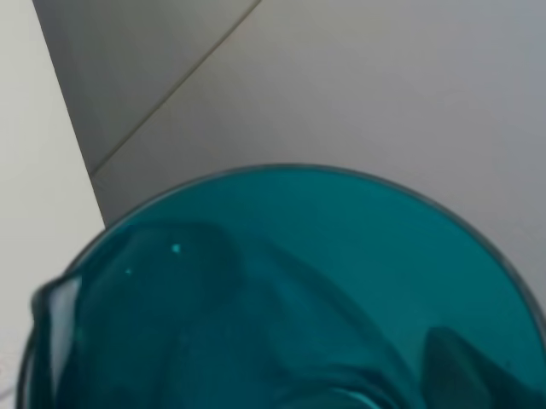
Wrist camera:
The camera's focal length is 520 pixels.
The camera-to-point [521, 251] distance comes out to 30.7 centimeters.
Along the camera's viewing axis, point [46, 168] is 27.7 centimeters out.
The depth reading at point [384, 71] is 33.0 centimeters.
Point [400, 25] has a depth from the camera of 32.1 centimeters.
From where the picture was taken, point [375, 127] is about 33.8 centimeters away.
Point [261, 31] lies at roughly 36.8 centimeters from the camera.
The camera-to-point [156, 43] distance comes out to 41.2 centimeters.
